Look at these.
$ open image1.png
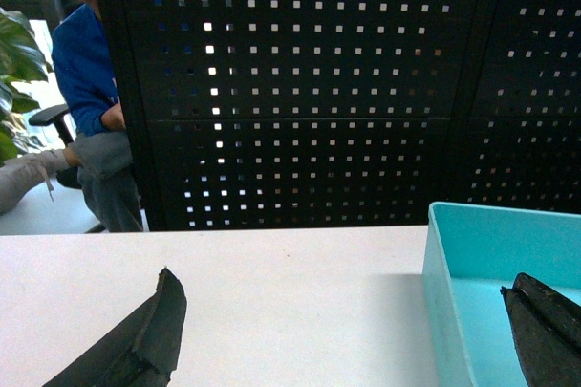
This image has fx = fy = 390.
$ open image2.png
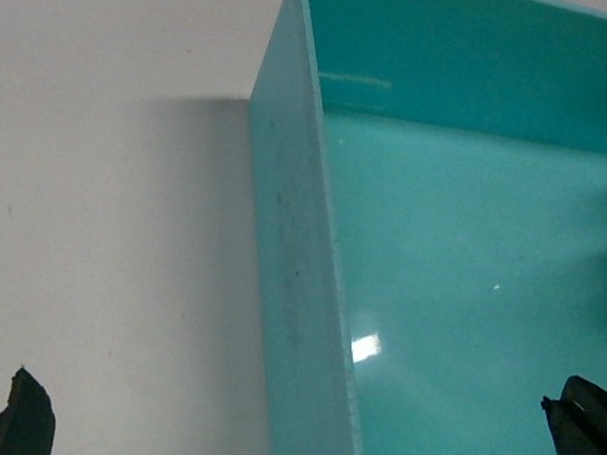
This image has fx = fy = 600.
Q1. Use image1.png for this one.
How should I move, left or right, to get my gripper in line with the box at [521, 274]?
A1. right

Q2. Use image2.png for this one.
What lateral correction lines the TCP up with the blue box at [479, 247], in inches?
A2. right: 5.0

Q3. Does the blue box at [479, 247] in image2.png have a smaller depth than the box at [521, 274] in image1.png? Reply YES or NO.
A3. NO

